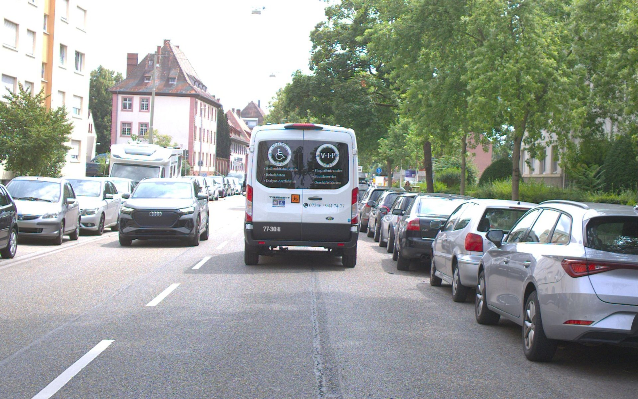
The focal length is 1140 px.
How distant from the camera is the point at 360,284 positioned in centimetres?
1736

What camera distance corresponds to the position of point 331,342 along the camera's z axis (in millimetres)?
10684

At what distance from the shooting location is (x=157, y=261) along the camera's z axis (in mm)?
22212

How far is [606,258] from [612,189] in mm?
23911

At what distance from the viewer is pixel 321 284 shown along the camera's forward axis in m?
17.3

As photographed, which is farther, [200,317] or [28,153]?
[28,153]

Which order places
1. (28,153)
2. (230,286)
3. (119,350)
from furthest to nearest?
(28,153), (230,286), (119,350)

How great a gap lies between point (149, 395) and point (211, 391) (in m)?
0.45

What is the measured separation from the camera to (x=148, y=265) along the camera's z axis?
21097 mm

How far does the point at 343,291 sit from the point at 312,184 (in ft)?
11.0

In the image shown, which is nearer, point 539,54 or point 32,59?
point 539,54

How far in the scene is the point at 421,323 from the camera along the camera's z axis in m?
12.7

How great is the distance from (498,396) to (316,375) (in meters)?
1.44

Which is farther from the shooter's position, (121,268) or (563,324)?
(121,268)

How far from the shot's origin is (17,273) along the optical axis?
19.0 metres

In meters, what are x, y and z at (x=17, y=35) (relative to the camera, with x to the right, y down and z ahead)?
(-15.20, -8.04, 57.76)

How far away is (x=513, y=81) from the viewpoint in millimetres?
33458

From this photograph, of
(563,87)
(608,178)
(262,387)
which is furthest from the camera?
(608,178)

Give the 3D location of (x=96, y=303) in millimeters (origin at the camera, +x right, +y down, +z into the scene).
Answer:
(-2757, 1341, 14240)

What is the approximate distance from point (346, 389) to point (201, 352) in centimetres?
220

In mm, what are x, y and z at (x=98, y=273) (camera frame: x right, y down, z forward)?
(-3662, 1299, 19064)

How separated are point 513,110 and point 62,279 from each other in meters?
18.5

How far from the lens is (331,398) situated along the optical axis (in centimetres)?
790
